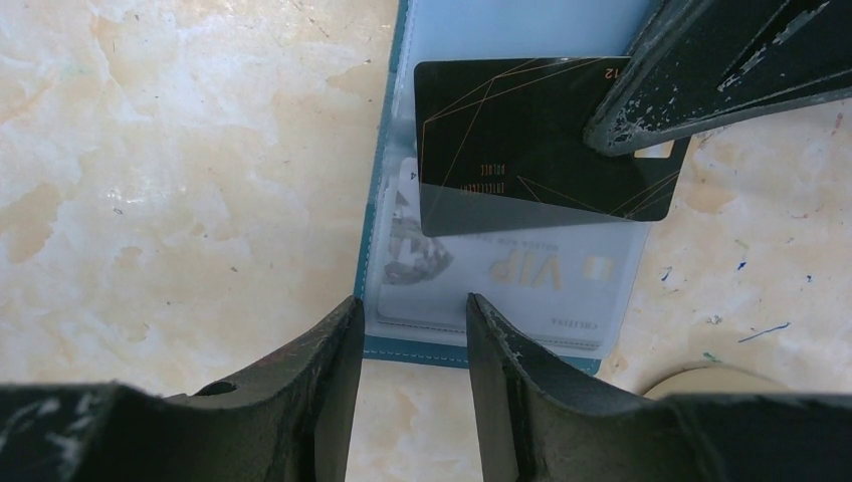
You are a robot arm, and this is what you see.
If the gripper had to move its fingertip point to the black card, what x, y, z displacement in meters along the camera axes (x forward, y left, z up) would that be?
(-0.011, -0.031, 0.045)
